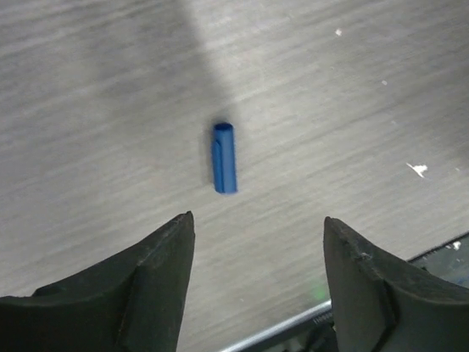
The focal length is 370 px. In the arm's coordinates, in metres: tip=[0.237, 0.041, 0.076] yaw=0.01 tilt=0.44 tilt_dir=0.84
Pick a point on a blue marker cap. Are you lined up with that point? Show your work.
Blue marker cap: at (222, 144)
Going straight down, the gripper lands at: (224, 154)
Offset right in the image ~ -0.001 m
Offset up in the image ~ 0.007 m
Image right, in the arm's axes = (cos(yaw), sin(yaw)) = (cos(0.01), sin(0.01)) = (1.000, 0.010)
Image up, in the arm's axes = (-sin(yaw), cos(yaw)) = (-0.010, 1.000)
Move = offset right * image right + offset up * image up = -0.001 * (1.000, 0.010) + 0.007 * (-0.010, 1.000) = (-0.001, 0.007) m
Goal = tip + move = (0.237, 0.041) + (-0.001, 0.007) = (0.236, 0.048) m
Length of the move = sqrt((-0.001)**2 + 0.007**2) = 0.007 m
Lined up (within 0.02 m)? 0.007 < 0.02, so yes
